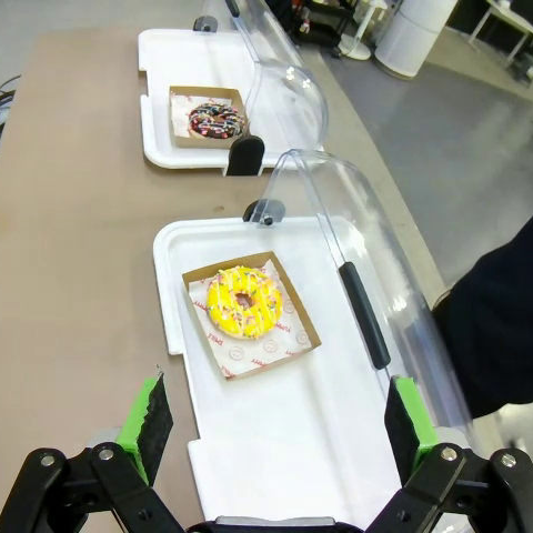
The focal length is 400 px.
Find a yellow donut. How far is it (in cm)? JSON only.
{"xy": [242, 294], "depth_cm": 48.7}
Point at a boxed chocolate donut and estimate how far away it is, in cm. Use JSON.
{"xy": [208, 116], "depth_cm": 62.7}
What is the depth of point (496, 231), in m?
2.31
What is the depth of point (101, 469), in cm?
8.2
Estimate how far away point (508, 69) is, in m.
4.47
